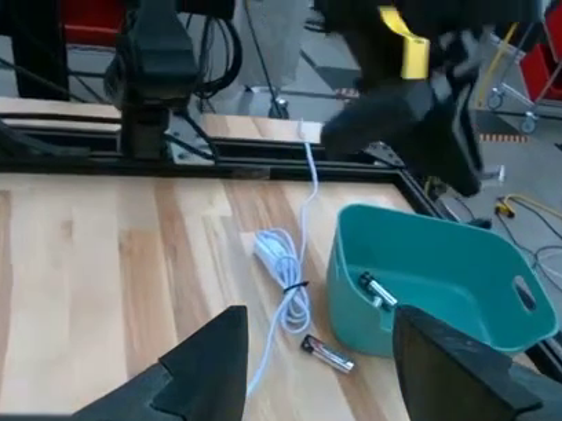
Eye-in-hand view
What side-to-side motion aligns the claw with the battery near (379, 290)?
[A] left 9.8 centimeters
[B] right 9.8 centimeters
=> B
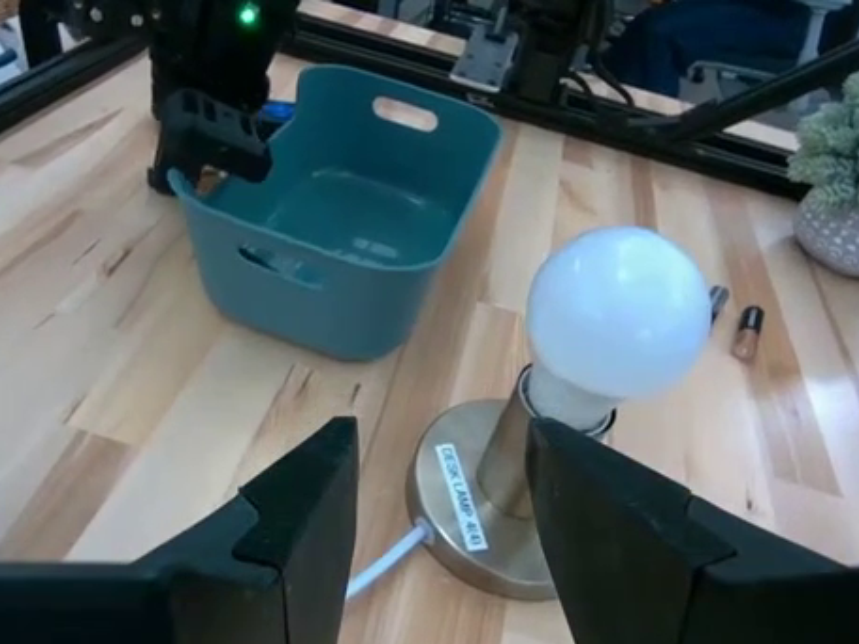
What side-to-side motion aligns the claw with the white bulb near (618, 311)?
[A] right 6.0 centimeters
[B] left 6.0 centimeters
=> A
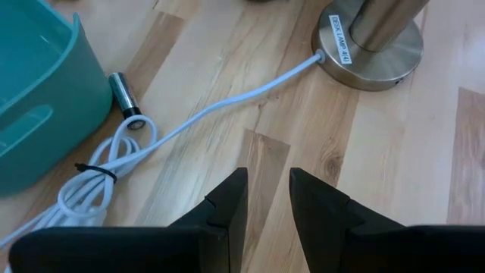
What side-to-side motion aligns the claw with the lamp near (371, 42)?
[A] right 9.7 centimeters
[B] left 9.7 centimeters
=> A
